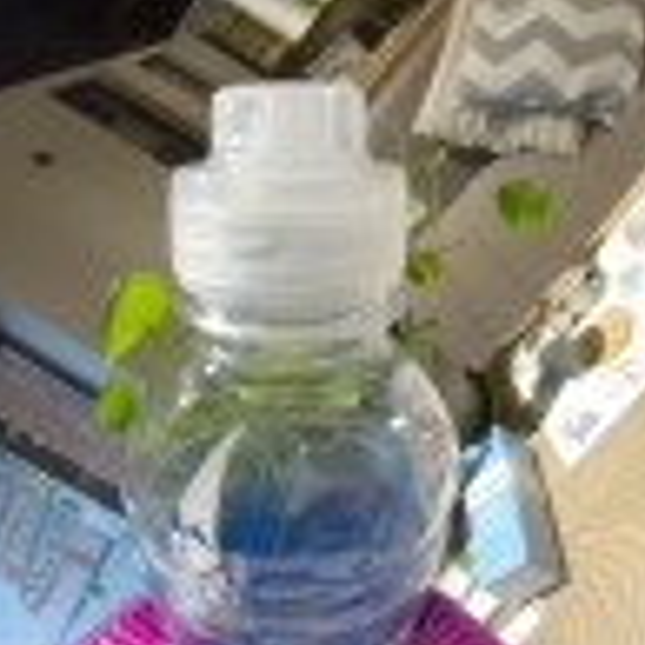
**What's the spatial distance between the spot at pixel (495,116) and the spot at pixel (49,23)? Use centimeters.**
311.4 cm.

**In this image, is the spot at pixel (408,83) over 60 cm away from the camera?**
Yes.

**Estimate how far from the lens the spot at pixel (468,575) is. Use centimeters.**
36.2 cm.

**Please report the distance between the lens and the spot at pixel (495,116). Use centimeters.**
112.1 cm.

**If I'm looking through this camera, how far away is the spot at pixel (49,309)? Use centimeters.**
175.4 cm.

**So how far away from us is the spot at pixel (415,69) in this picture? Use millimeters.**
1276 mm.

